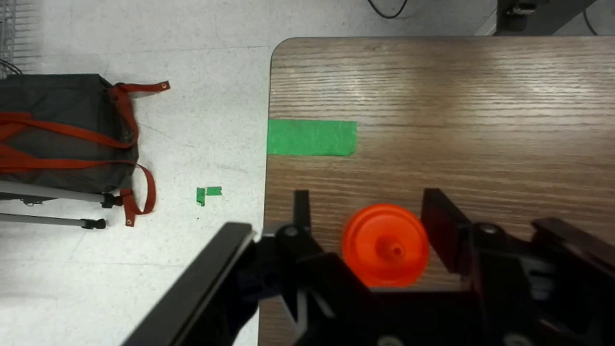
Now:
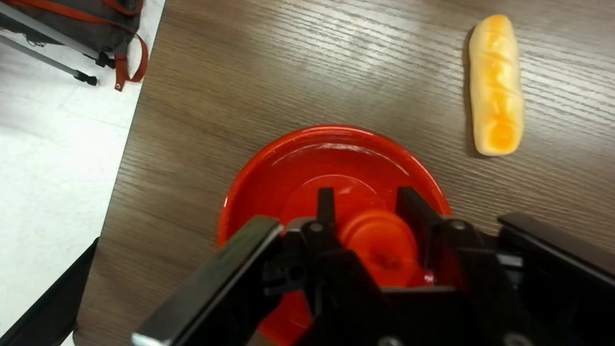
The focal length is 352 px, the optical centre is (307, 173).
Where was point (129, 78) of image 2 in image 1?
[140, 210]
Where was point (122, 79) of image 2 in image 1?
[132, 214]
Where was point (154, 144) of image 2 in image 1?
out of view
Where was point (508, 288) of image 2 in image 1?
on the gripper
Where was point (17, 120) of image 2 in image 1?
[24, 286]
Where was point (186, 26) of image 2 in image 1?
hidden
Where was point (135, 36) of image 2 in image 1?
[136, 166]
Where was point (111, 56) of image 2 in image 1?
[116, 194]
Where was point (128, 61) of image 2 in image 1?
[134, 194]
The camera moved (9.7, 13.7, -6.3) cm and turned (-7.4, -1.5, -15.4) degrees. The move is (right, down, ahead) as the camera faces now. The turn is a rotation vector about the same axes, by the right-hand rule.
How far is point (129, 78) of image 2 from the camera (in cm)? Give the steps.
Same point in image 1: (140, 210)
Lens distortion: small
Corrected for the turn = (140, 210) rotated by (7.4, 1.5, 15.4) degrees = (153, 121)
Shift in y = 121 - 78 = 43 px
Pixels from centre = 121 - 173 = -52 px
Depth = (focal length * move down - pixels from centre * move ahead) / shift = (352 * 13.7 - (-52) * (-6.3)) / 43 = (4822.4 - 327.6) / 43 = 4494.8 / 43 = 104.5 cm
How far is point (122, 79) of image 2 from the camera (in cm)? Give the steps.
Same point in image 1: (132, 214)
Lens distortion: small
Corrected for the turn = (132, 214) rotated by (7.4, 1.5, 15.4) degrees = (144, 123)
Shift in y = 123 - 79 = 44 px
Pixels from centre = 123 - 173 = -50 px
Depth = (focal length * move down - pixels from centre * move ahead) / shift = (352 * 13.7 - (-50) * (-6.3)) / 44 = (4822.4 - 315) / 44 = 4507.4 / 44 = 102.4 cm
